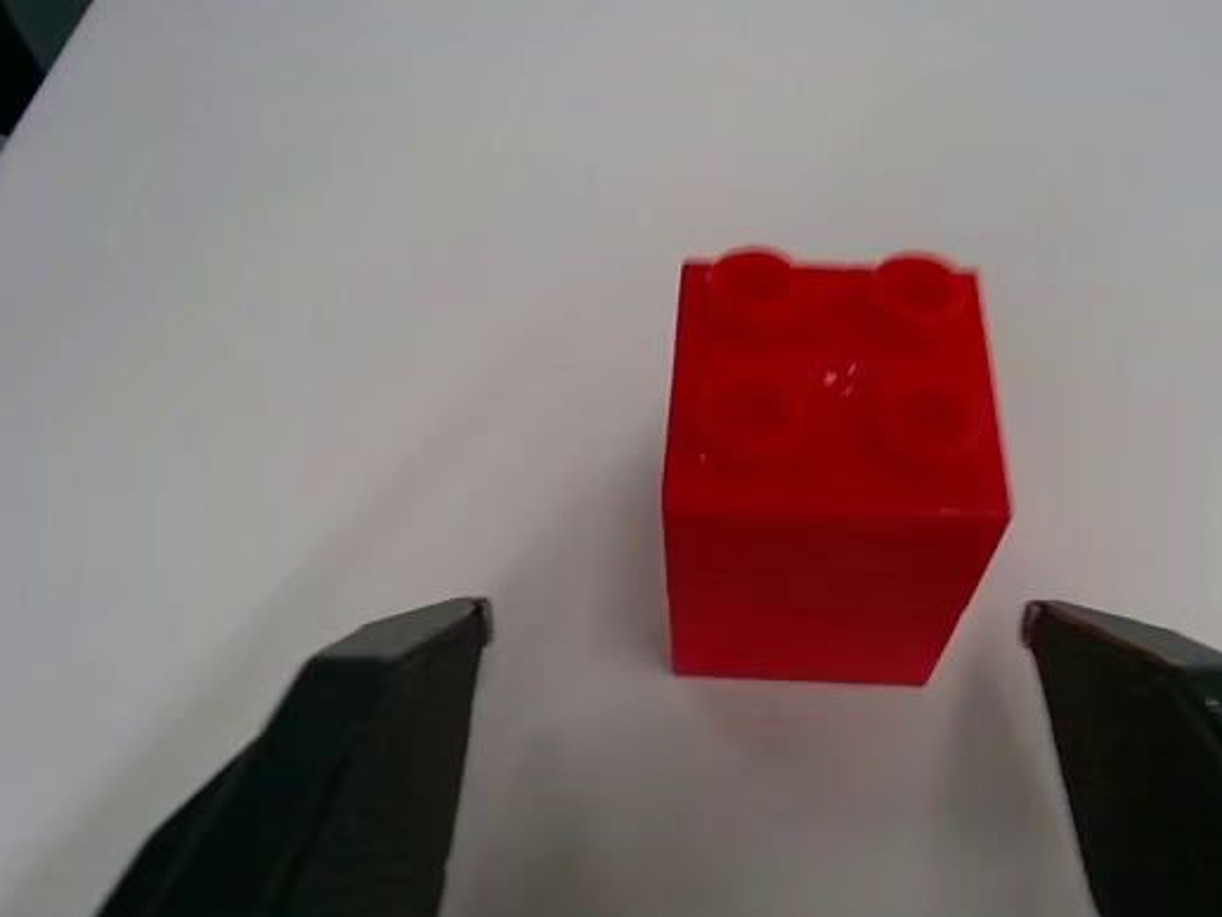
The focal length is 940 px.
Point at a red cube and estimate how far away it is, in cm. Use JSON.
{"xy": [837, 509], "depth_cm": 8.8}
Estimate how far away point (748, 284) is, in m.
0.100
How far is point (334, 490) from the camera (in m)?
0.131
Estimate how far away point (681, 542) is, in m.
0.093
